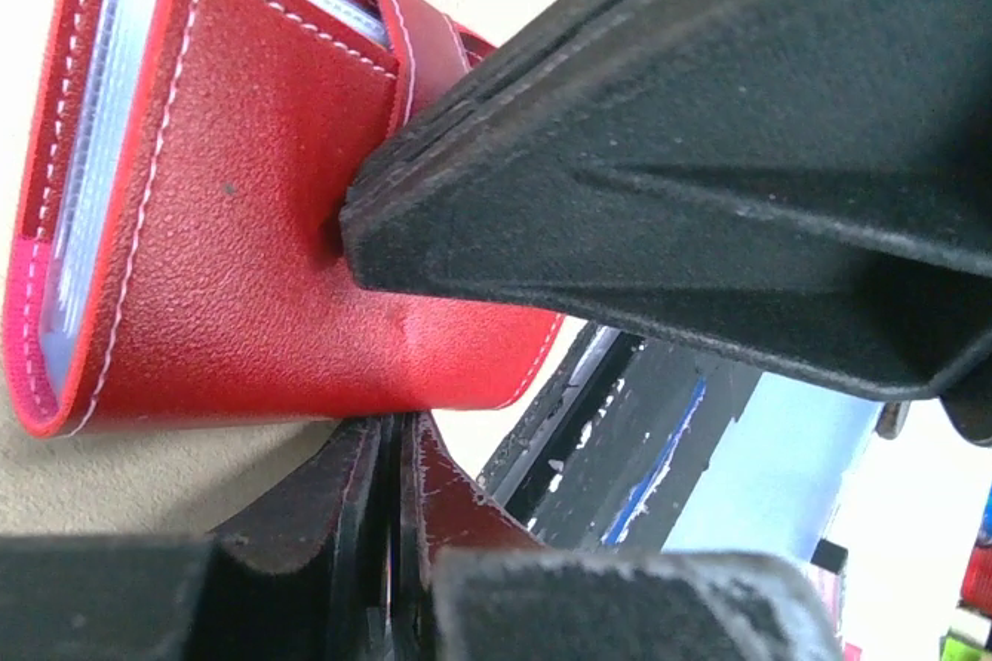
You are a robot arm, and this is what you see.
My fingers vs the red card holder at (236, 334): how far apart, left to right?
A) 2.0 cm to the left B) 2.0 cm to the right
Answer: A
